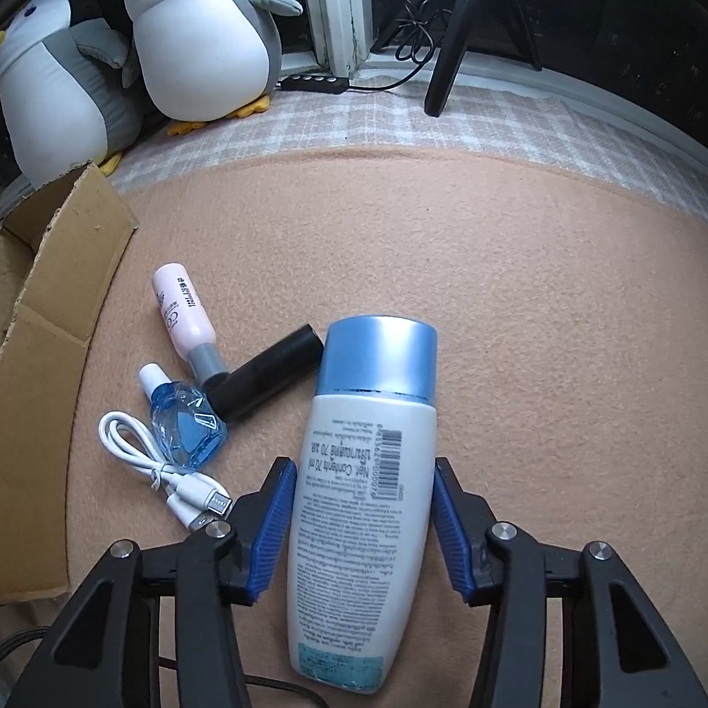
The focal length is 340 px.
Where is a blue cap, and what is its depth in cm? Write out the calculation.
Pixel: (372, 355)
Opposite edges: (323, 352), (436, 363)
Size in pixels = √((436 - 323)² + (363 - 352)²) = 114 px
Real size ≈ 3.9 cm
Distance from the camera = focal length · real size / size in pixels = 340 · 3.9 / 114 = 11.6 cm
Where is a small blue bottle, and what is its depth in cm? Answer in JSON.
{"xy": [190, 432], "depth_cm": 12.6}
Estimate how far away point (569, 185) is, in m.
0.172
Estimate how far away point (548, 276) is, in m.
0.150
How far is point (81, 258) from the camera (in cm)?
13.2
